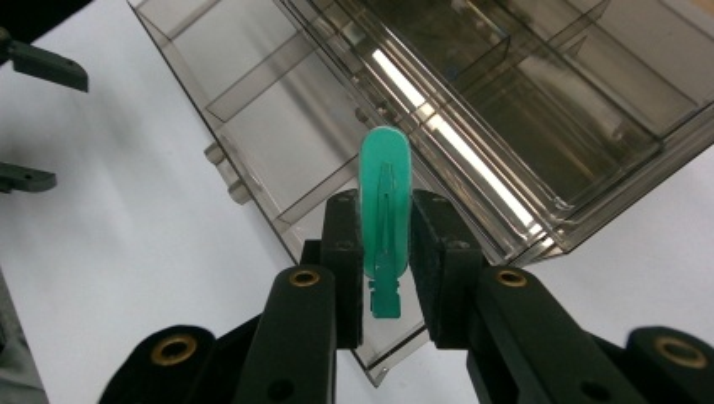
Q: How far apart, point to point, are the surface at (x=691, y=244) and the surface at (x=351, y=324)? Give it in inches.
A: 8.9 in
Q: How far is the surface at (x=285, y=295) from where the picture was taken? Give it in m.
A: 0.067 m
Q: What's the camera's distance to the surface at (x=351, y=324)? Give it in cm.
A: 7.9 cm
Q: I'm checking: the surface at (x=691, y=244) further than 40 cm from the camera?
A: No
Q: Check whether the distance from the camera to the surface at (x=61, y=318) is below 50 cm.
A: Yes
